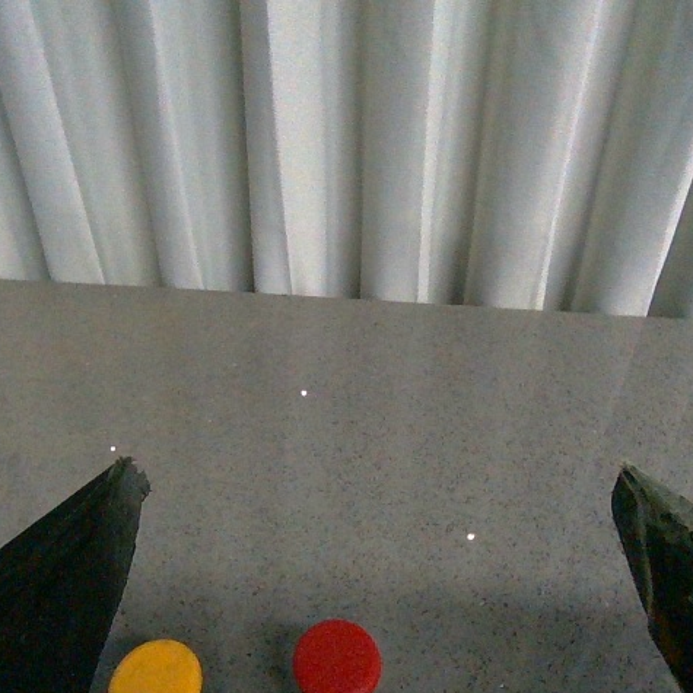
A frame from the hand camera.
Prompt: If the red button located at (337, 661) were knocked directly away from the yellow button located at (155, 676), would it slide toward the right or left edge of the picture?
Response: right

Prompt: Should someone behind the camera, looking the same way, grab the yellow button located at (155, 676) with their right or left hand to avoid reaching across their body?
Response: left

